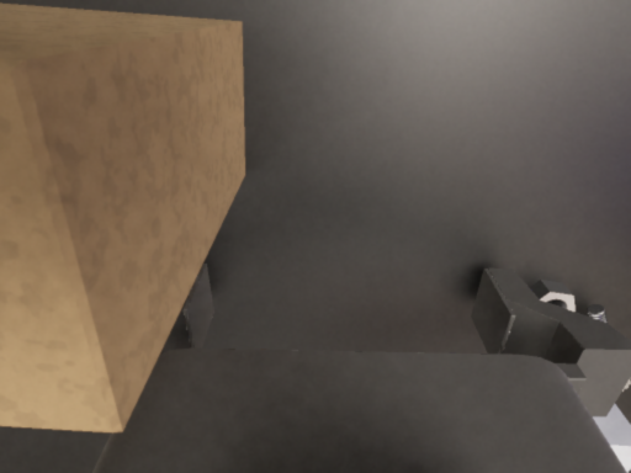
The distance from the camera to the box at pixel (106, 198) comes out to 4.7 centimetres.
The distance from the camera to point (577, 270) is 15.8 centimetres.
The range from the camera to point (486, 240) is 15.3 centimetres.
